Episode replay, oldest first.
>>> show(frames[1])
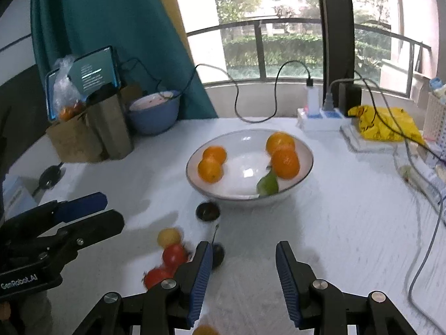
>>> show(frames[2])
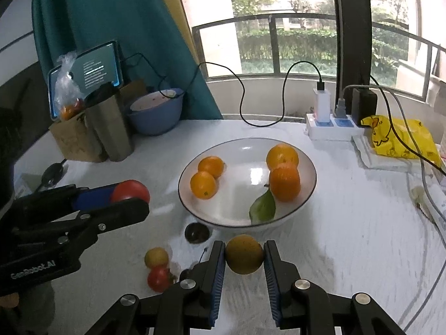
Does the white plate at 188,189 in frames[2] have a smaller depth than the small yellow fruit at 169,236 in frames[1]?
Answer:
No
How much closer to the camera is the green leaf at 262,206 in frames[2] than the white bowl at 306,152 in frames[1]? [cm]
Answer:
4.6 cm
